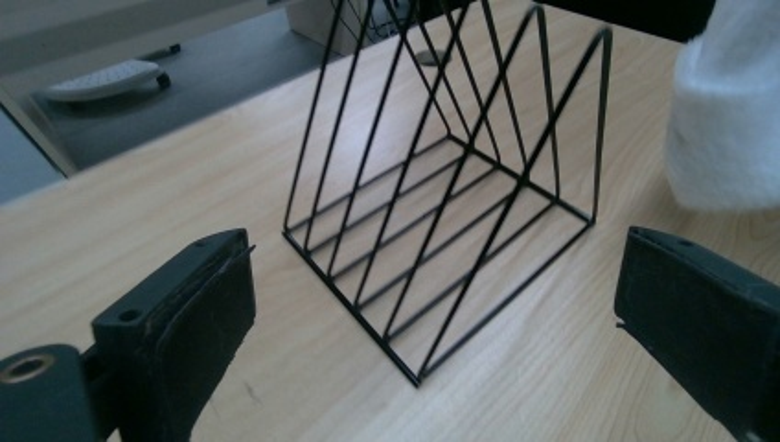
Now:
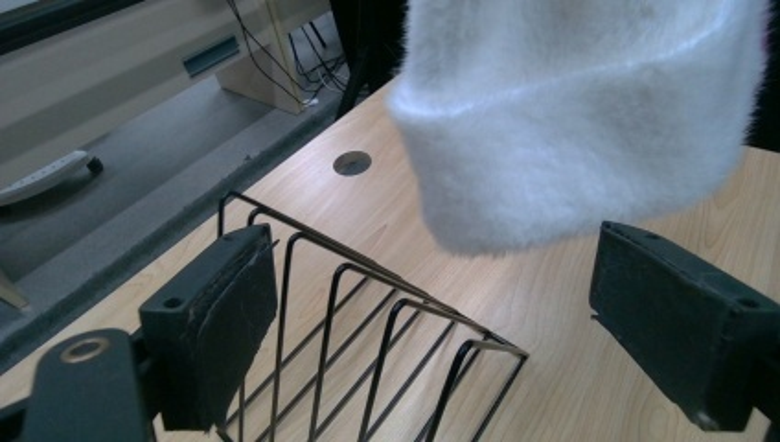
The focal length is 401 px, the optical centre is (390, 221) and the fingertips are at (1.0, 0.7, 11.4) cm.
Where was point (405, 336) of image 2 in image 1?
[469, 193]
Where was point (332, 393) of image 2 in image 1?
[399, 220]
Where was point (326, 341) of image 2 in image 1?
[402, 177]
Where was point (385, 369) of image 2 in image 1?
[445, 214]
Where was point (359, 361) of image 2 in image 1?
[423, 204]
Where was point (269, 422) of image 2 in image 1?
[339, 229]
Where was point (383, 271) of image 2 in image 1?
[458, 135]
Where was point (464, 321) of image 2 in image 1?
[533, 187]
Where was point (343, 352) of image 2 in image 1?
[412, 192]
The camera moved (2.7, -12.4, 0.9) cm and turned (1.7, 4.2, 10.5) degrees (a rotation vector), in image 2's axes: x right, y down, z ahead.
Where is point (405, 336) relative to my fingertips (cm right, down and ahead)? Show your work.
Same point in image 1: (469, 193)
Lens distortion: small
Without the rotation = (469, 193) rotated by (-1.7, -4.2, -10.5) degrees = (434, 194)
Shift in y = 194 - 336 = -142 px
Pixels from centre = 194 - 221 = -27 px
Depth = (focal length · move down - pixels from centre · move ahead) / shift = (401 · (-12.4) - (-27) · 0.9) / (-142) = (-4972.4 - (-24.3)) / (-142) = -4948.1 / (-142) = 34.8 cm
Right of the camera = (x - centre x) · depth / focal length = (405 - 390) · 34.8 / 401 = 1.3 cm
Down from the camera = (y - centre y) · depth / focal length = (336 - 221) · 34.8 / 401 = 10.0 cm
Offset = (right, down, depth) - fingertips = (1.3, 10.0, 34.8) - (1.0, 0.7, 11.4) = (0.3, 9.3, 23.4) cm
Is that point where the fingertips would close? no
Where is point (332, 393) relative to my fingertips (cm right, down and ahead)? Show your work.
Same point in image 1: (399, 220)
Lens distortion: small
Without the rotation = (399, 220) rotated by (-1.7, -4.2, -10.5) degrees = (371, 233)
Shift in y = 233 - 393 = -160 px
Pixels from centre = 233 - 221 = 12 px
Depth = (focal length · move down - pixels from centre · move ahead) / shift = (401 · (-12.4) - 12 · 0.9) / (-160) = (-4972.4 - 10.8) / (-160) = -4983.2 / (-160) = 31.1 cm
Right of the camera = (x - centre x) · depth / focal length = (332 - 390) · 31.1 / 401 = -4.5 cm
Down from the camera = (y - centre y) · depth / focal length = (393 - 221) · 31.1 / 401 = 13.3 cm
Offset = (right, down, depth) - fingertips = (-4.5, 13.3, 31.1) - (1.0, 0.7, 11.4) = (-5.5, 12.6, 19.7) cm
Is that point where the fingertips would close? no
